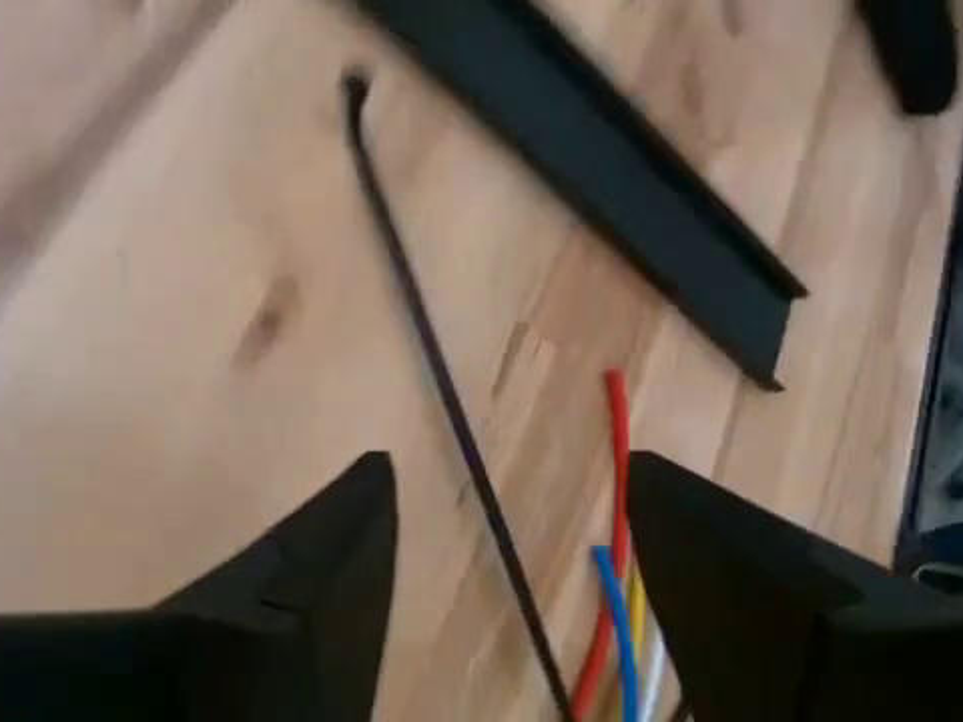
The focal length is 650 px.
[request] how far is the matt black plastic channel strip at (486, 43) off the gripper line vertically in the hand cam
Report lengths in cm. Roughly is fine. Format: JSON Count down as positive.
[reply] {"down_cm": -8}
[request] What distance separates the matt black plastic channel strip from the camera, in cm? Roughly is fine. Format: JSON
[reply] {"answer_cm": 20}
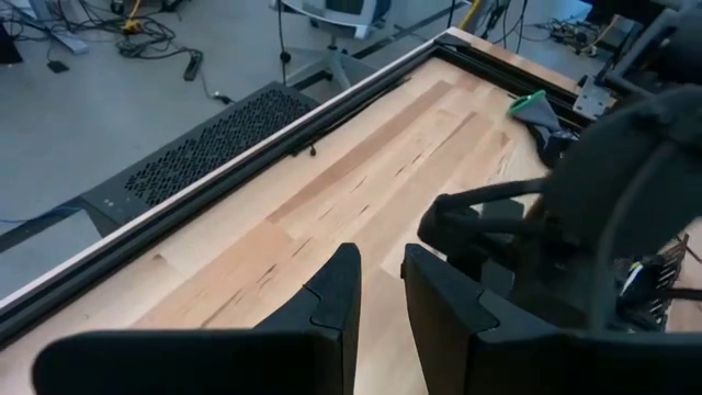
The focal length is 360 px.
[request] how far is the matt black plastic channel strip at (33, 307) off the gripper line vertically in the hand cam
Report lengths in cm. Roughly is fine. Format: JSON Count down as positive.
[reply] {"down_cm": 12}
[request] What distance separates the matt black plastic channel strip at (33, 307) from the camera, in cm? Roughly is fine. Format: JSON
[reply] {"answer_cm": 29}
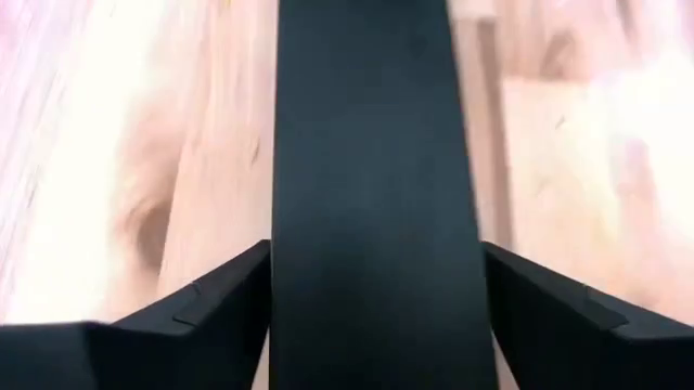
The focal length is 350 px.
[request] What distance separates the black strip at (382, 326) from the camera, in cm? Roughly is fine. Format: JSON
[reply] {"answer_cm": 8}
